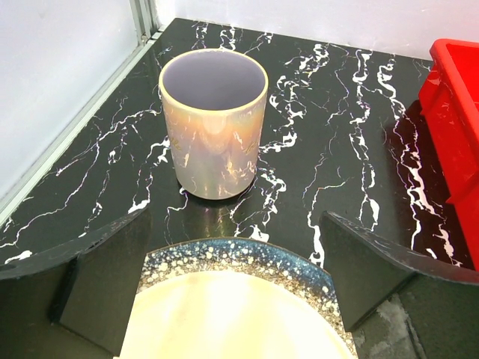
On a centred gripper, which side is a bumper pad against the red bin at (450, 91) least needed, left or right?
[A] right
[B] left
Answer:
[B]
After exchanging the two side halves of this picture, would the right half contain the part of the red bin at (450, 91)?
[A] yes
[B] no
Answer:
[B]
